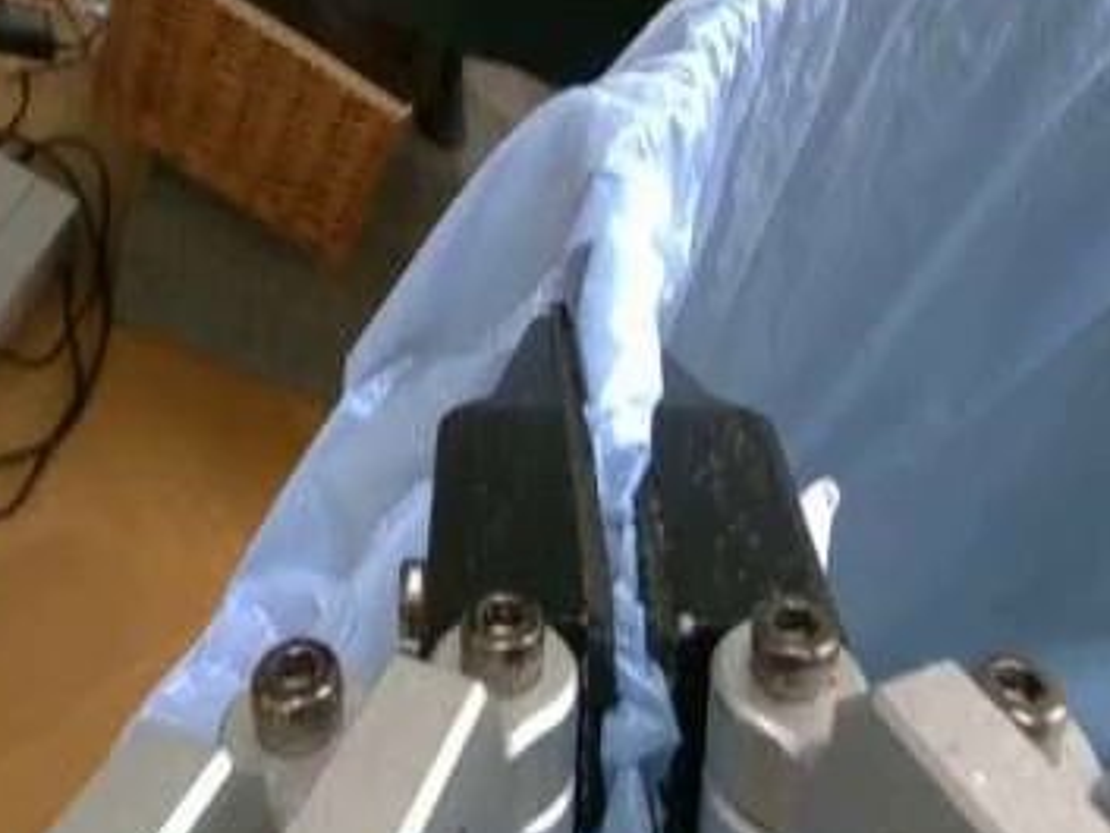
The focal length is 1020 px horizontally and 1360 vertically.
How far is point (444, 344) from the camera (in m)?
0.16
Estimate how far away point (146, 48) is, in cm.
99.7
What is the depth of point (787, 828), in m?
0.09
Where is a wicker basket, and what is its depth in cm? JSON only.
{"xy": [221, 89], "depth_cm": 101.4}
